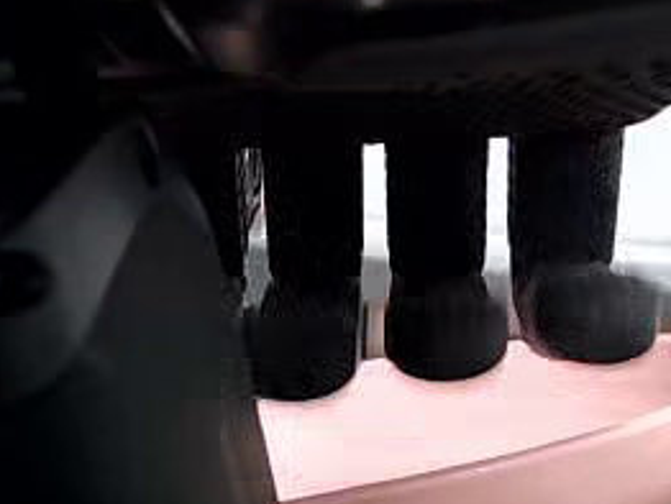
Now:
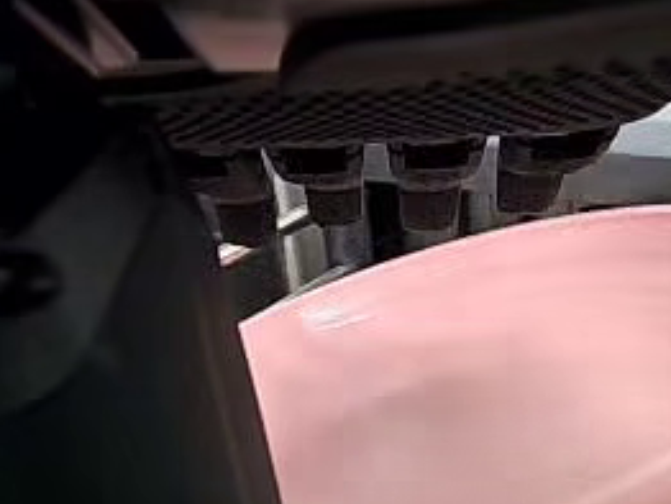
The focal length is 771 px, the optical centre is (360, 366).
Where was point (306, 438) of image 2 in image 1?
out of view
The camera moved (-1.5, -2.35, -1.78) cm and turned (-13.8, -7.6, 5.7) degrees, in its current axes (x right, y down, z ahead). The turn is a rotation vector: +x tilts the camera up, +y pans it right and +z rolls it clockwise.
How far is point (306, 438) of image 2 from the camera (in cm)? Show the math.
Match in image 1: out of view, so can't triangulate
Depth ~ 22.8 cm
